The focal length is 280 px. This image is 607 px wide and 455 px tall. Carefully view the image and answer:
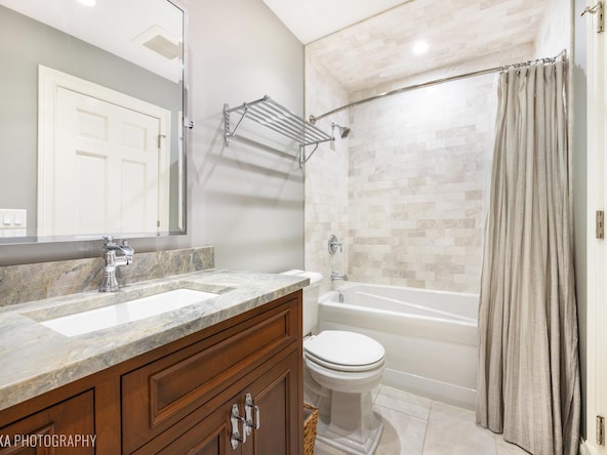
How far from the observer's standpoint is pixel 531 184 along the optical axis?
1.52m

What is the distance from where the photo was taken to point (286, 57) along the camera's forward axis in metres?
2.05

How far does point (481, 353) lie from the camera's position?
1.65 meters

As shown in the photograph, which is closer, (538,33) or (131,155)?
(131,155)

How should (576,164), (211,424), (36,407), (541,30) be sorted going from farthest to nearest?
(541,30) > (576,164) > (211,424) > (36,407)

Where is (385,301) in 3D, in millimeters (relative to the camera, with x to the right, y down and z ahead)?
(746, 687, 2642)

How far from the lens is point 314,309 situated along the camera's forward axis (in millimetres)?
1885

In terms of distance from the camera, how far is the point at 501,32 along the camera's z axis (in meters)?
2.12

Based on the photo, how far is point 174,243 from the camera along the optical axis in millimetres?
1242

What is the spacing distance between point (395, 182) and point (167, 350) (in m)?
2.55

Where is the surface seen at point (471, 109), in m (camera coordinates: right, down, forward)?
(1.41, -1.00, 2.44)

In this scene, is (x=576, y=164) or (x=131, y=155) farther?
(x=576, y=164)

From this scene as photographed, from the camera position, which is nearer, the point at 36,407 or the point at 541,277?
the point at 36,407

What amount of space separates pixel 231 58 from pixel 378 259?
2.11 m

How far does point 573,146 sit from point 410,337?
1378mm

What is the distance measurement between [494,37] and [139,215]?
2721mm

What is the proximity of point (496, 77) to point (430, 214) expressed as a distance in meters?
1.19

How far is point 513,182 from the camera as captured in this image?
1.58 m

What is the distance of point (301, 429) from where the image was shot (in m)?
1.08

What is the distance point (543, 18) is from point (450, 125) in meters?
0.82

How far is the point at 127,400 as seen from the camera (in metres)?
0.51

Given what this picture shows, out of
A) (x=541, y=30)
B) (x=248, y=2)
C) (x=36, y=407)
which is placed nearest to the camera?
(x=36, y=407)

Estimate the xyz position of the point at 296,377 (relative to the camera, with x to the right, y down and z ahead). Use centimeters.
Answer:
(-3, 55, 104)
